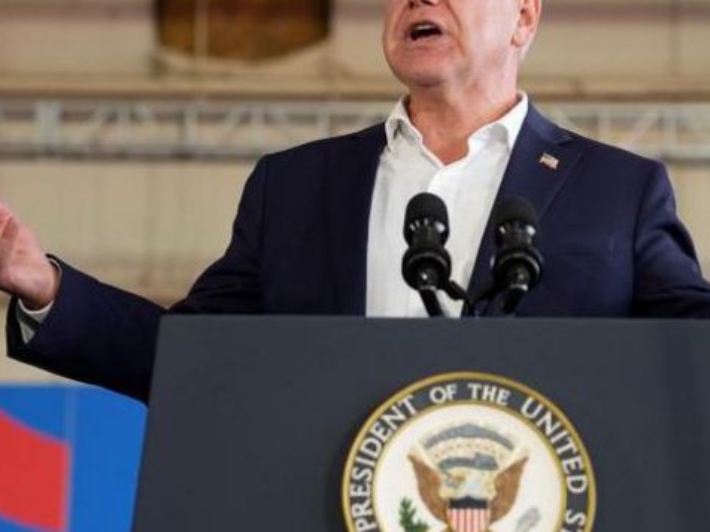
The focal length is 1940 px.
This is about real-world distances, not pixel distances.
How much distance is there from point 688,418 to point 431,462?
19 cm

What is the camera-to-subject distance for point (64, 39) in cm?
1170

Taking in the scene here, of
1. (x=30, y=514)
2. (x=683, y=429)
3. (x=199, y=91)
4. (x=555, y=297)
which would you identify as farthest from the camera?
(x=199, y=91)

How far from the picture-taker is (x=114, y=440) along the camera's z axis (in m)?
8.41

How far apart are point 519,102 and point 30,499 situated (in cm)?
655

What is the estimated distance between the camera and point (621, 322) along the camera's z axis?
4.57 ft

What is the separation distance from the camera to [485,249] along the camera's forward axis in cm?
184

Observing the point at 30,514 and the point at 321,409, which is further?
the point at 30,514

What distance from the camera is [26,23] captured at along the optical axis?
11.7 m

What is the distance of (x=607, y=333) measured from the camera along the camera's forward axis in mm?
1395

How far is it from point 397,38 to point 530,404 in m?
0.72

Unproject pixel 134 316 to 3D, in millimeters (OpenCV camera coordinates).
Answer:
(-217, 50, 1937)

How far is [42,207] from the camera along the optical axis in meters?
11.6

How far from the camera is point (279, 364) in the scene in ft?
4.60

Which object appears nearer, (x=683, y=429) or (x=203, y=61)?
(x=683, y=429)

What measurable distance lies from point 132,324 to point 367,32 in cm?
974

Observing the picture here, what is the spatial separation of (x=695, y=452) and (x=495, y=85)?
0.79 metres

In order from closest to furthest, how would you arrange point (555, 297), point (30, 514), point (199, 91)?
point (555, 297) → point (30, 514) → point (199, 91)

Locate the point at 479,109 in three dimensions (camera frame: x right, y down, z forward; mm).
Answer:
(134, -168, 2078)

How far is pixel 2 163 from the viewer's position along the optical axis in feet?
38.0

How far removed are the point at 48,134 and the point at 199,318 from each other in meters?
9.06

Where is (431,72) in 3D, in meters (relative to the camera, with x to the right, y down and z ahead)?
(0.08, -0.20, 2.01)

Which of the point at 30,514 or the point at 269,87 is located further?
the point at 269,87
